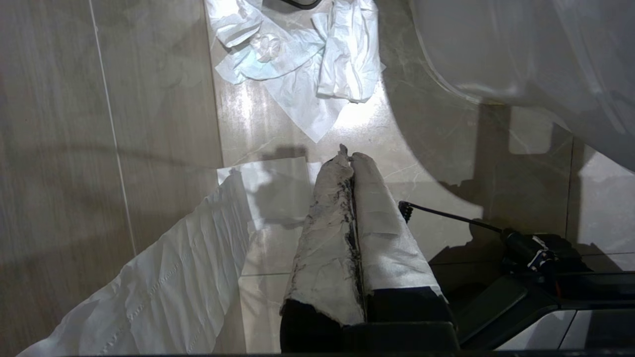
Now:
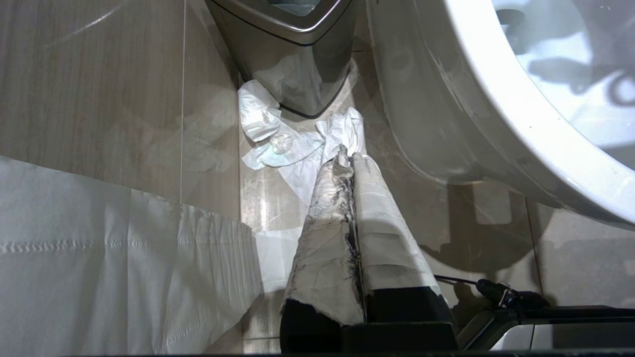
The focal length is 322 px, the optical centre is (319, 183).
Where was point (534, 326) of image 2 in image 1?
[574, 312]
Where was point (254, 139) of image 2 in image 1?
[227, 43]
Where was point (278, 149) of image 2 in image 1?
[261, 56]
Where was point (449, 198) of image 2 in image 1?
[479, 121]
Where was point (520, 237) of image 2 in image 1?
[556, 169]
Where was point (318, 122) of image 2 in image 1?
[315, 14]
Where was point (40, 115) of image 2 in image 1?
out of view
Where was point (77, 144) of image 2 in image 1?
out of view
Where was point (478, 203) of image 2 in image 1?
[514, 128]
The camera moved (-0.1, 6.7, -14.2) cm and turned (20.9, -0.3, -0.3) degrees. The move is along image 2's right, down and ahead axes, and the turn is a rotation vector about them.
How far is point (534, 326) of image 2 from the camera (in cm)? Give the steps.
Match in image 1: (574, 312)
Lens distortion: small
Without the rotation = (574, 312) rotated by (-20.9, 0.3, 0.3) degrees = (644, 484)
Parallax in y = 484 − 326 = 158 px
Pixels from centre = 484 − 183 = 301 px
Depth = (focal length × move down − pixels from centre × move ahead) / parallax = (322 × 6.7 − 301 × (-14.2)) / 158 = (2157.4 − (-4274.2)) / 158 = 6431.6 / 158 = 40.7 cm
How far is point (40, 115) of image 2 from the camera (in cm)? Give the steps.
Match in image 1: out of view, so can't triangulate
Depth by eye ≈ 21.6 cm
